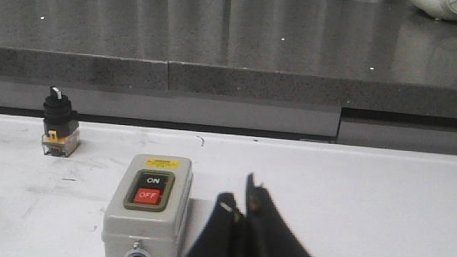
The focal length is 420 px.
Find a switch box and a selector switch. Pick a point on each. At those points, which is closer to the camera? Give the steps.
Switch box: at (147, 212), depth ≈ 32.5 cm
Selector switch: at (60, 124), depth ≈ 46.6 cm
Comparison: 32.5 < 46.6
Answer: switch box
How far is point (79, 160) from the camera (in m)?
0.475
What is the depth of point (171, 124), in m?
0.571
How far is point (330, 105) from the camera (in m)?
0.540
